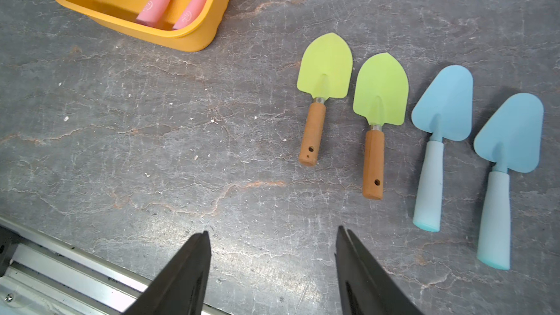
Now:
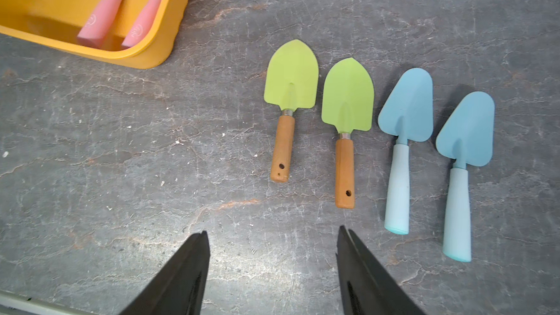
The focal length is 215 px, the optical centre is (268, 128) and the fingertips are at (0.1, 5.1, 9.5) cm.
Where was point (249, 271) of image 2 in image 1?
[270, 250]
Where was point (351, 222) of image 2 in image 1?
[377, 215]
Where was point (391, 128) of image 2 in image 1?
[425, 125]
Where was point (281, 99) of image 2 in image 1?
[313, 88]
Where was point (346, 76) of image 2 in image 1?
[380, 70]
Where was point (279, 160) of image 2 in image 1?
[308, 143]
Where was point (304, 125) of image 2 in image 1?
[334, 114]
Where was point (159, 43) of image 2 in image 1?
[205, 28]
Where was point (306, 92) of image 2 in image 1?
[339, 83]
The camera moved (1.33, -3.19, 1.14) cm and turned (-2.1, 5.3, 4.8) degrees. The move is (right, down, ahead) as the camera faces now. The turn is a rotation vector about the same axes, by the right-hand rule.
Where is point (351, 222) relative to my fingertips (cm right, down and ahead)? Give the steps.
Same point in image 1: (377, 215)
Lens distortion: small
Without the rotation = (377, 215) rotated by (2.1, -5.3, -4.8) degrees = (358, 195)
Parallax in y = 195 - 222 = -27 px
Pixels from centre = 195 - 128 = 67 px
Depth = (focal length × move down - pixels from centre × move ahead) / parallax = (215 × (-3.19) - 67 × 1.14) / (-27) = (-685.85 - 76.38) / (-27) = -762.23 / (-27) = 28.2 cm
Right of the camera ≈ 10.8 cm
Down from the camera ≈ 11.4 cm
From the fingertips = (right, down, depth) - fingertips = (10.8, 11.4, 28.2) - (0.1, 5.1, 9.5) = (10.7, 6.3, 18.7) cm
Would the fingertips close on that exact spot? no
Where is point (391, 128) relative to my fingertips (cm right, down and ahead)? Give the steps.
Same point in image 1: (425, 125)
Lens distortion: small
Without the rotation = (425, 125) rotated by (2.1, -5.3, -4.8) degrees = (396, 106)
Parallax in y = 106 - 128 = -22 px
Pixels from centre = 106 - 128 = -22 px
Depth = (focal length × move down - pixels from centre × move ahead) / parallax = (215 × (-3.19) - (-22) × 1.14) / (-22) = (-685.85 - (-25.08)) / (-22) = -660.77 / (-22) = 30.0 cm
Right of the camera = (x - centre x) × depth / focal length = (391 - 268) × 30.0 / 215 = 17.2 cm
Down from the camera = (y - centre y) × depth / focal length = (128 - 128) × 30.0 / 215 = 0.0 cm
From the fingertips = (right, down, depth) - fingertips = (17.2, 0.0, 30.0) - (0.1, 5.1, 9.5) = (17.1, -5.1, 20.5) cm
Would the fingertips close on that exact spot? no
